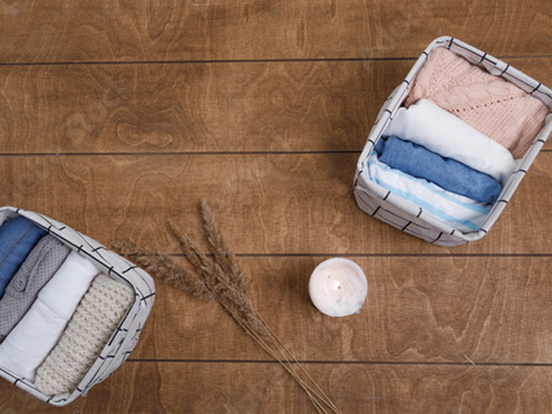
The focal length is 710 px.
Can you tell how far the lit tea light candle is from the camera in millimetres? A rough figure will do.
Depth: 985 mm.
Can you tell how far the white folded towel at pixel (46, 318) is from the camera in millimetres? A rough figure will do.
Depth: 924 mm.
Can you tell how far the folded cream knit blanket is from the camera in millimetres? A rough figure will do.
Depth: 922 mm.
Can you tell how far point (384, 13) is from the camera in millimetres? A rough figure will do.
Depth: 1089 mm.
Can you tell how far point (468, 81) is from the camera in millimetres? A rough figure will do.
Depth: 962 mm.
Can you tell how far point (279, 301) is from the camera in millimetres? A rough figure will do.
Depth: 1039 mm.
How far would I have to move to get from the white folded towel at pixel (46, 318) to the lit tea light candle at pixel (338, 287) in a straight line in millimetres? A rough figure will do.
The distance is about 397 mm.
